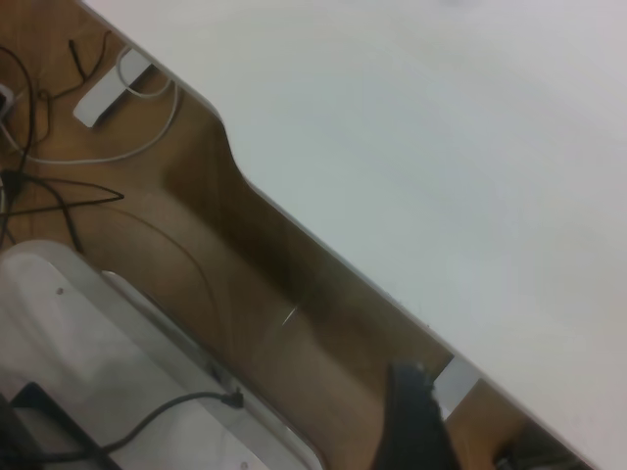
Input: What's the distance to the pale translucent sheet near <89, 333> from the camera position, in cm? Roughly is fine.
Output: 73
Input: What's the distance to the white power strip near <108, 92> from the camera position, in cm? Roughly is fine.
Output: 129
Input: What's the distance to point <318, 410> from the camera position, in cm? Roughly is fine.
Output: 107
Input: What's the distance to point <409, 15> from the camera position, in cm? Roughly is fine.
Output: 42
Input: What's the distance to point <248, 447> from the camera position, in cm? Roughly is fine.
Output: 68
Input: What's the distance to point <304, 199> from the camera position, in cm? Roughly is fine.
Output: 40
